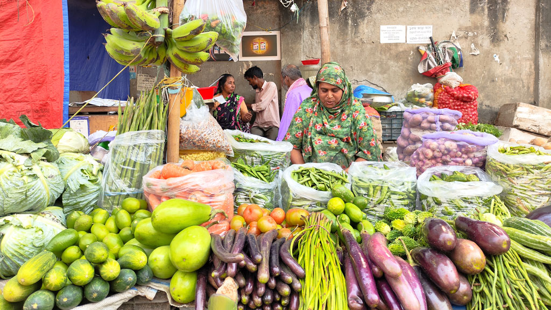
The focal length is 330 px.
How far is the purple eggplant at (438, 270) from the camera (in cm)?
152.1
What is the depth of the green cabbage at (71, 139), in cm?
285.4
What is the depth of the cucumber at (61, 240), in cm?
171.8
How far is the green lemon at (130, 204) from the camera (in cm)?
216.2
